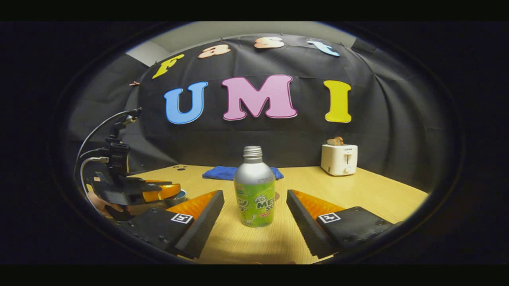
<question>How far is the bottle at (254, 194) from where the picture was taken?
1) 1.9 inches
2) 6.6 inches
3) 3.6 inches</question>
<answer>2</answer>
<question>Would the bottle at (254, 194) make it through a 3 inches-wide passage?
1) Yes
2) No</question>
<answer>1</answer>
